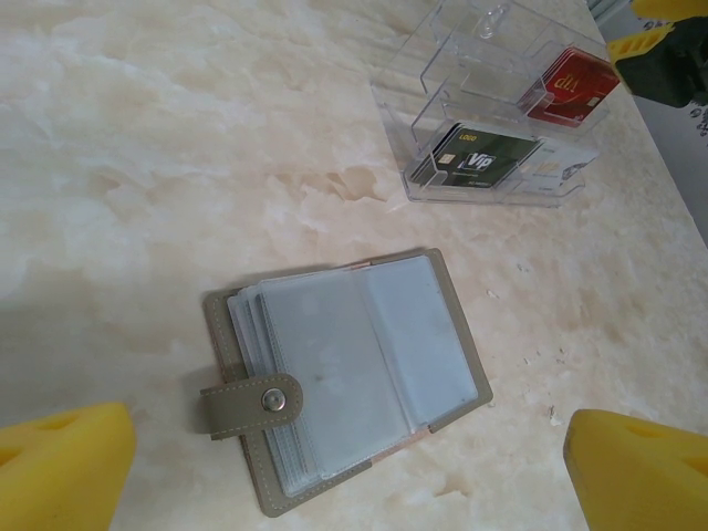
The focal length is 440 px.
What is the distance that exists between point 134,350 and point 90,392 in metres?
0.023

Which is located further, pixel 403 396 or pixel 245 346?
pixel 403 396

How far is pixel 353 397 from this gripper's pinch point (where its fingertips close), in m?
0.127

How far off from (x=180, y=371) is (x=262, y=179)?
0.381 ft

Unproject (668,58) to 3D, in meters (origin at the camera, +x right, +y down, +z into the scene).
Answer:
(0.204, -0.134, 0.273)

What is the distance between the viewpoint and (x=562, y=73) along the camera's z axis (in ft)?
1.060

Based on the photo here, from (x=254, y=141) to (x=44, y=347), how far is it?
15.4 cm

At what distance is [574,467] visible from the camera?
92 millimetres

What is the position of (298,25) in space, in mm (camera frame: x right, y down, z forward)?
(-36, -179, 318)

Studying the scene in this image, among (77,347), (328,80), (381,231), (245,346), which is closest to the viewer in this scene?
(77,347)

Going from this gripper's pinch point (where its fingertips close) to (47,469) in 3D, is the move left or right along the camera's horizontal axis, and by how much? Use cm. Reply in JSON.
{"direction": "left", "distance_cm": 4.9}

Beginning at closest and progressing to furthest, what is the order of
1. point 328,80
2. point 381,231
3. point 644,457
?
point 644,457, point 381,231, point 328,80

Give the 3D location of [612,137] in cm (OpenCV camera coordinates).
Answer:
(34.9, -17.3, 56.6)

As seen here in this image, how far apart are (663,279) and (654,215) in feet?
0.336

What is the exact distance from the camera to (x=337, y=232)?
0.265 metres

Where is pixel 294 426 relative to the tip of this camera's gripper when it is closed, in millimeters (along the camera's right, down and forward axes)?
(-24, 37, 104)

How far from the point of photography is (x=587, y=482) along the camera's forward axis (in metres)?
0.087

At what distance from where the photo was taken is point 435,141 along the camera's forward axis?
288 mm

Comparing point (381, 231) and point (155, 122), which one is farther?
point (381, 231)

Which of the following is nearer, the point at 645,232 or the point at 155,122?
the point at 155,122

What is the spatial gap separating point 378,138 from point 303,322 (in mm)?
164

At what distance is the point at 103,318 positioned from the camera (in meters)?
0.182

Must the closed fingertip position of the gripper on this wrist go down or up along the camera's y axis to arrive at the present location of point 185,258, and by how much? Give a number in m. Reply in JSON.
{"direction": "up", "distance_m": 0.040}

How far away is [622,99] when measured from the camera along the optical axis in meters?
0.644

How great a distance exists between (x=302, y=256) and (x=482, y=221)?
6.67 inches

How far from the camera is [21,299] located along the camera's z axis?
0.556 feet

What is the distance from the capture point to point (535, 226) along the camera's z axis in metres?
0.385
